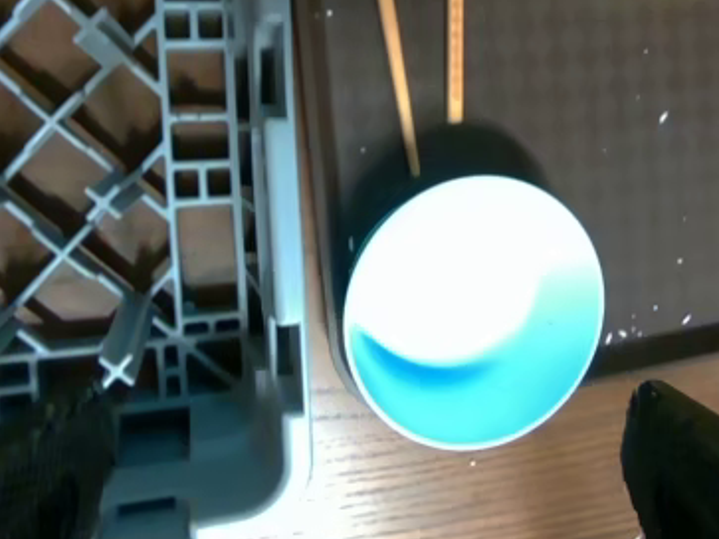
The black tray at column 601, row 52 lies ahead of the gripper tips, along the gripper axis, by 25.7 cm.
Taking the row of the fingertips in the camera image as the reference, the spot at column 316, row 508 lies below it.
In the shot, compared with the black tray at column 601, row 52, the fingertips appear lower.
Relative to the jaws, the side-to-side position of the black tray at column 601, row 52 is 12.3 cm to the right.
